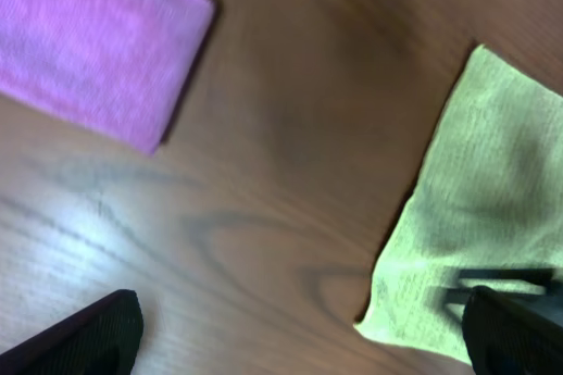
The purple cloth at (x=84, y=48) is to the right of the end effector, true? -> No.
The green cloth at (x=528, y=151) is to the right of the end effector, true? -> Yes.
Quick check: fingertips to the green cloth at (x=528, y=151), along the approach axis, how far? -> Approx. 269 mm.
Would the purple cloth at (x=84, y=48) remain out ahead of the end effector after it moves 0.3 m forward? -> No.
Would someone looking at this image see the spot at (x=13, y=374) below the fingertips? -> Yes.
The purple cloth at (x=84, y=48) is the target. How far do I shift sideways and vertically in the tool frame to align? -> 141 mm left, then 49 mm up.
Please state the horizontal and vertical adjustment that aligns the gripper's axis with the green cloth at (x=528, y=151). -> 241 mm right, then 61 mm down.
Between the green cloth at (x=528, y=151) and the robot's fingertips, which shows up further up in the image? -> The green cloth at (x=528, y=151).
